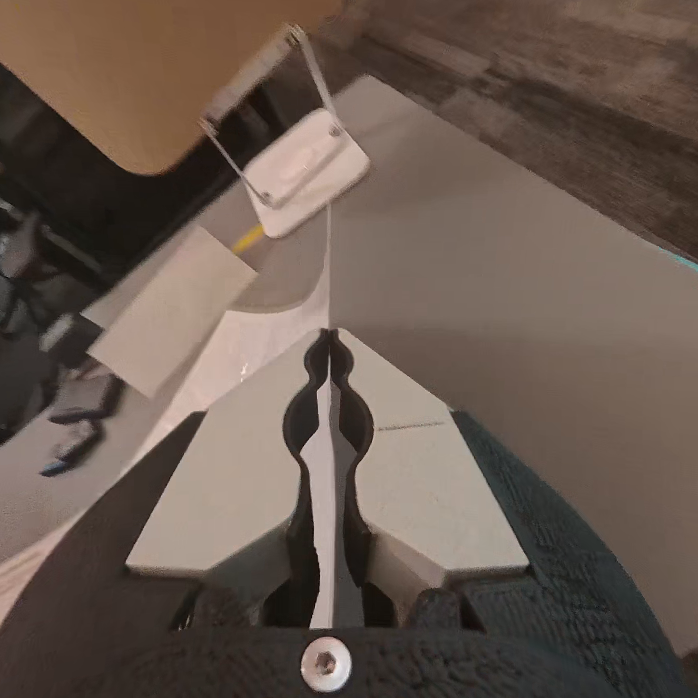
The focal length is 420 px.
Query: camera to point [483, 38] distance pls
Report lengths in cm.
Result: 181.0 centimeters.
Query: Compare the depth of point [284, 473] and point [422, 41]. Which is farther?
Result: Point [422, 41].
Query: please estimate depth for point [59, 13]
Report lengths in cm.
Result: 36.1 centimeters.
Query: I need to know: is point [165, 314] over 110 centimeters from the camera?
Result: No.
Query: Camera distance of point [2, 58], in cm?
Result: 35.8 centimeters.
